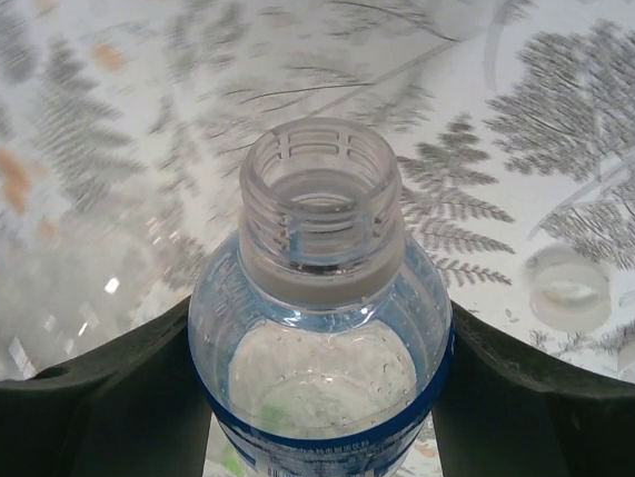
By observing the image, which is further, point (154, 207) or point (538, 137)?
point (154, 207)

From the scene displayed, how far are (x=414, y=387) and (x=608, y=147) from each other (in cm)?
12.6

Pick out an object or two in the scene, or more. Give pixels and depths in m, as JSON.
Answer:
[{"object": "blue-label bottle", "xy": [320, 339], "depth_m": 0.095}]

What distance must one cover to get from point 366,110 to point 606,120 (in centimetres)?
9.2

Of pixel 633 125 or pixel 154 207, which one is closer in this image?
pixel 633 125

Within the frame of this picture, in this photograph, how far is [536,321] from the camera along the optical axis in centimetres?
22.1

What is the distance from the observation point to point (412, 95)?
17.9cm

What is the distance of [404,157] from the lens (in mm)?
199

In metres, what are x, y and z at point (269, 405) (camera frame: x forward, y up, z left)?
(0.093, -0.035, 0.010)

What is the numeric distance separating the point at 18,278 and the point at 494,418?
23.14 inches

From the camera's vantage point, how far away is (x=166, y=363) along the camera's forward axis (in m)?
0.091

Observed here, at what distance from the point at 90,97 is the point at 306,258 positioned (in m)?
0.246

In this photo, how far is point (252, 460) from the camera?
0.107 meters

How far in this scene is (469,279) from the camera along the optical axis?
8.80 inches

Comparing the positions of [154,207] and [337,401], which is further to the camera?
[154,207]

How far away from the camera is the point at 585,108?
0.505ft

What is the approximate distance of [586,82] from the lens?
0.489 feet

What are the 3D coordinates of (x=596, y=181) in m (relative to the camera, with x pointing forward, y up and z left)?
(0.167, 0.022, -0.109)
